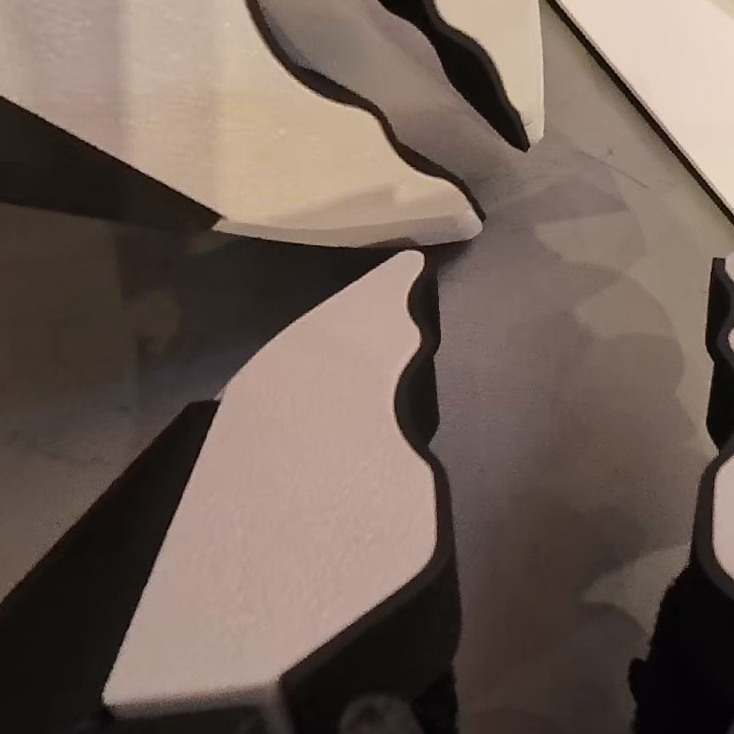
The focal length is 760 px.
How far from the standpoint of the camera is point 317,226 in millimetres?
118

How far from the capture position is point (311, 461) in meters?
0.089

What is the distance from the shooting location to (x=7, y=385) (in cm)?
13.6

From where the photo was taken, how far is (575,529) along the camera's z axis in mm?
142

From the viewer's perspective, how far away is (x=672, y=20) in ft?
0.542

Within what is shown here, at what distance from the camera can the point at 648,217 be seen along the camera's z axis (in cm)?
15.7

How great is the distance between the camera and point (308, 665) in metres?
0.069

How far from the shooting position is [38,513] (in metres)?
0.133
